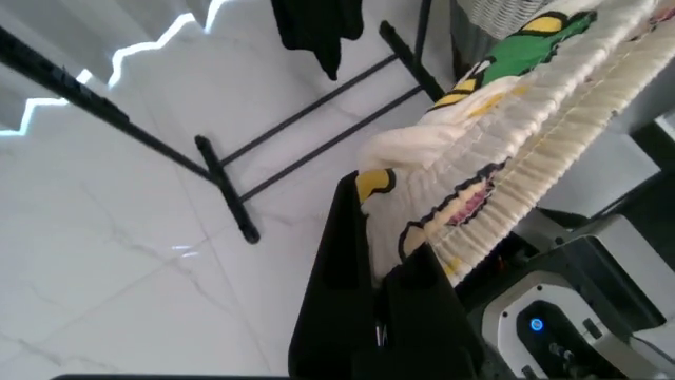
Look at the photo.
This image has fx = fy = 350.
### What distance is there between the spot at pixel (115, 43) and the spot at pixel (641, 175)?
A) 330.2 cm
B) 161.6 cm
B)

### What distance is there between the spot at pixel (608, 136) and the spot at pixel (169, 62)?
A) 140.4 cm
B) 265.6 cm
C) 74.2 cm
A)

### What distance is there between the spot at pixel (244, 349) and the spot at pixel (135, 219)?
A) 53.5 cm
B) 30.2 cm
A)

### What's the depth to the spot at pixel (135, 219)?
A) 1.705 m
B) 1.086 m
B)

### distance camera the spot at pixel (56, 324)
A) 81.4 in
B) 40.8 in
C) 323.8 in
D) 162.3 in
B)

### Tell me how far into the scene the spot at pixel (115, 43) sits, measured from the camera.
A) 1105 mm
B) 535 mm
A)

